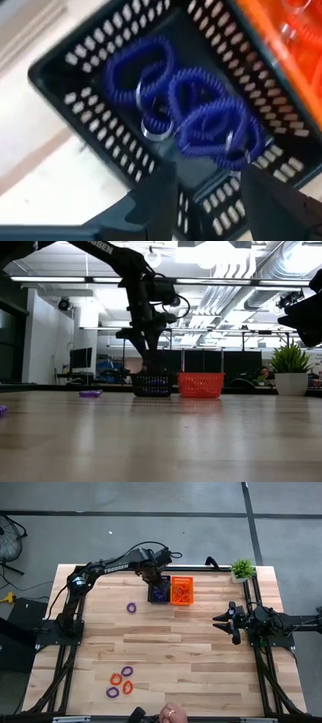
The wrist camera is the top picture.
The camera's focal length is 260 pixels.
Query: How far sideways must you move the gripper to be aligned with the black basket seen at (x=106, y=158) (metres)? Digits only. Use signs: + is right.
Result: -0.06
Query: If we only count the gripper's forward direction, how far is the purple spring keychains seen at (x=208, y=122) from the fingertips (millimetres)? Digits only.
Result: 69
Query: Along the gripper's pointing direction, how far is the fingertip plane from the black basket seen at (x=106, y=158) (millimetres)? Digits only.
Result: 33
